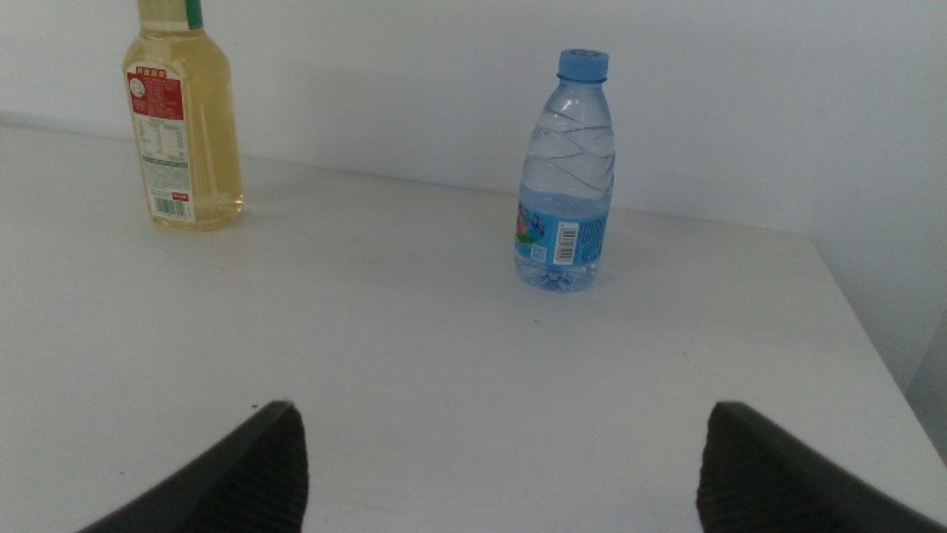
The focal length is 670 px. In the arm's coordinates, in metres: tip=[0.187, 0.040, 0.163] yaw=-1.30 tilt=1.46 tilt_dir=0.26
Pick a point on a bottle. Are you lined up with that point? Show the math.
Bottle: at (567, 179)
Spot straight below the gripper: below the image
Offset right in the image ≈ 0.062 m
Offset up in the image ≈ 0.341 m
Image right, in the arm's axes = (cos(yaw), sin(yaw)) = (cos(-1.30), sin(-1.30)) = (0.267, -0.964)
Image up, in the arm's axes = (-sin(yaw), cos(yaw)) = (0.964, 0.267)
Move = offset right × image right + offset up × image up = 0.062 × (0.267, -0.964) + 0.341 × (0.964, 0.267) = (0.345, 0.031) m
Goal = tip + move = (0.187, 0.040) + (0.345, 0.031) = (0.532, 0.071) m
Length of the move = √(0.345² + 0.031²) = 0.346 m
Lined up (within 0.02 m)? 0.346 ≥ 0.02, so no
